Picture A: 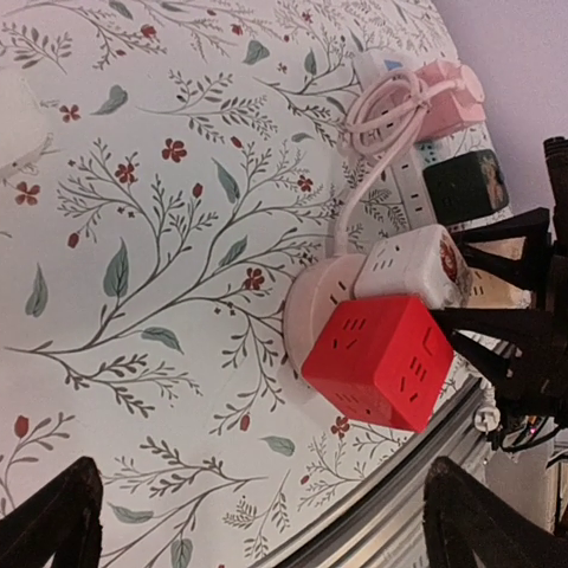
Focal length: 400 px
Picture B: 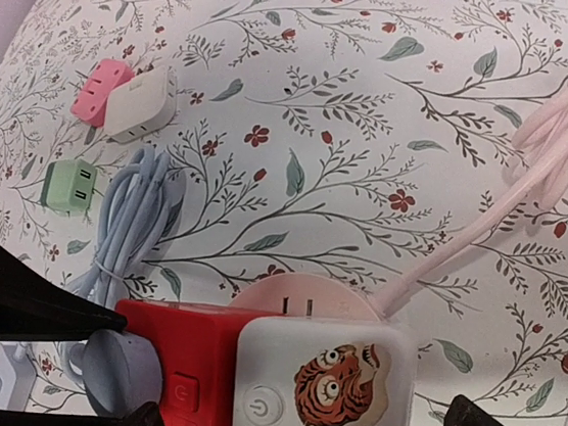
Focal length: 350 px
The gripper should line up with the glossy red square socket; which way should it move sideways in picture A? Right
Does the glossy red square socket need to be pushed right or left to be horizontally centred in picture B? Right
